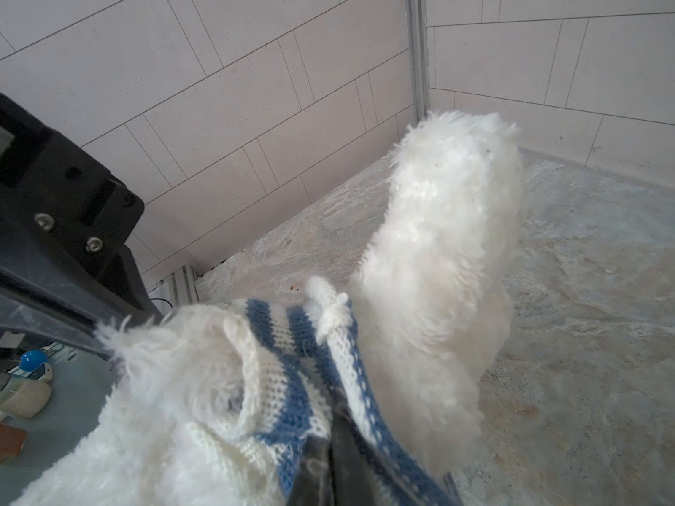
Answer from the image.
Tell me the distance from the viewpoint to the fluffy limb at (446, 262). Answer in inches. 4.8
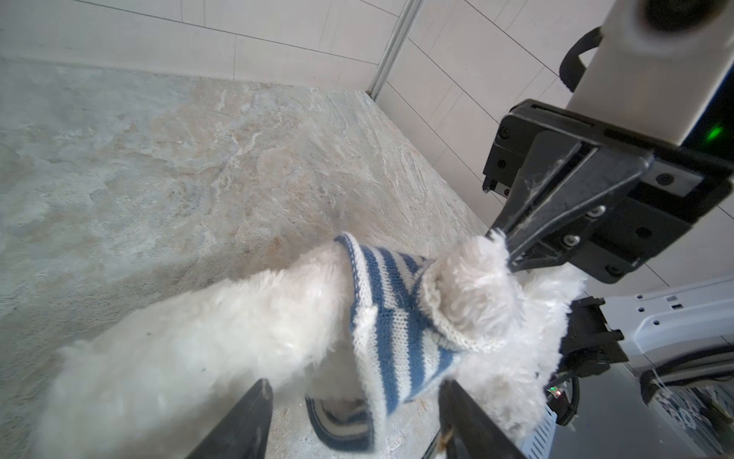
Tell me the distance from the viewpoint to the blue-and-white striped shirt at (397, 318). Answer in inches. 4.5
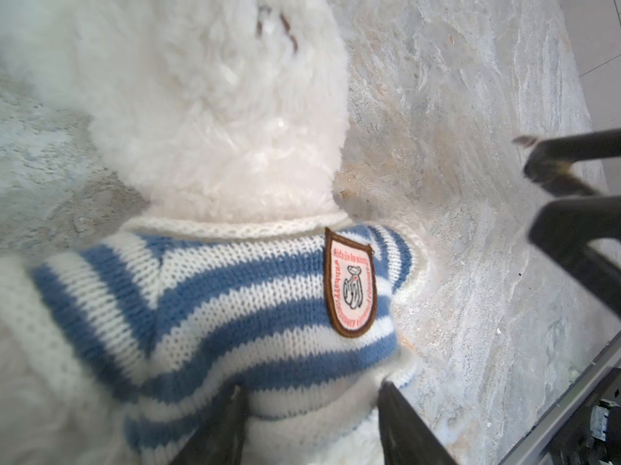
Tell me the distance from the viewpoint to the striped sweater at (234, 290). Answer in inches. 3.1
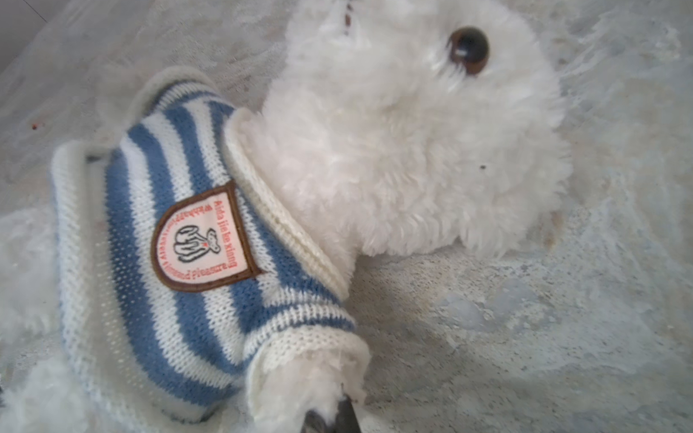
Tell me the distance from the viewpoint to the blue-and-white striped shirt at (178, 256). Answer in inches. 3.8
